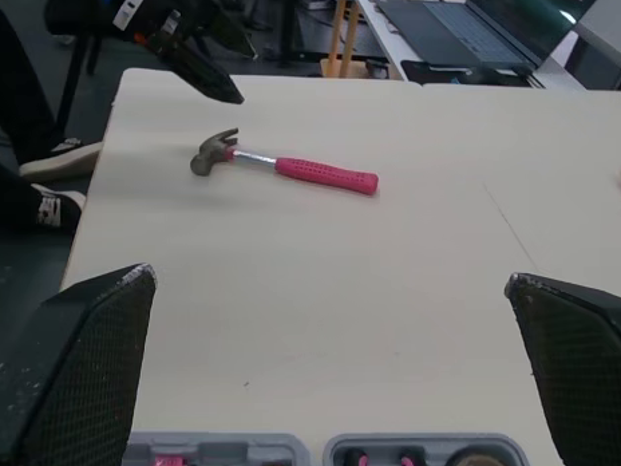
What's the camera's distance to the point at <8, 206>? Around 49.6 inches.
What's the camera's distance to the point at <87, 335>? Around 2.7 inches.
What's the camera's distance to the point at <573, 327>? Around 3.2 inches.
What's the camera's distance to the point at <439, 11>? Around 45.7 inches.
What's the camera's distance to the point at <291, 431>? Around 12.3 inches.
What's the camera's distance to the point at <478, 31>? Around 42.9 inches.
